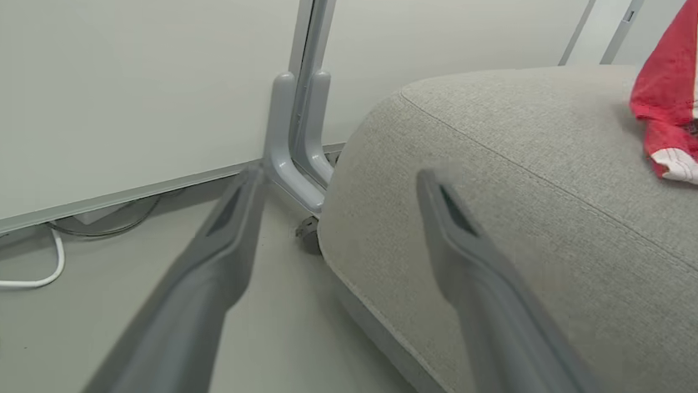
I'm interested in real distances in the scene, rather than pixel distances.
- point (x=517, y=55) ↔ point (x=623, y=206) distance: 99.9 centimetres
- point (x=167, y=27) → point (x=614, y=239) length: 51.6 centimetres
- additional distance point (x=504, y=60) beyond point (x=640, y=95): 76.3 centimetres
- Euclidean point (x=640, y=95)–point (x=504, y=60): 83.7 centimetres
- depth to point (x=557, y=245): 29.9 centimetres
